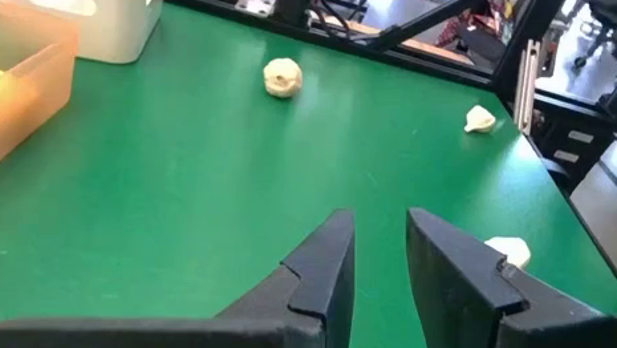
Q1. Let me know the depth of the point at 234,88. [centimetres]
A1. About 49.2cm.

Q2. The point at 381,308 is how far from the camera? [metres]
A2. Estimated at 0.298m.

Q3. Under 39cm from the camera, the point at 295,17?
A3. No.

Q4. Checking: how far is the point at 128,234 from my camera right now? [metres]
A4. Roughly 0.298m from the viewpoint.

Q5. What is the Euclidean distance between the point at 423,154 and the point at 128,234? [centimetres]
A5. Straight line: 31.5cm.

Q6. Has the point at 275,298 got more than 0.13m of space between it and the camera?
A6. No.

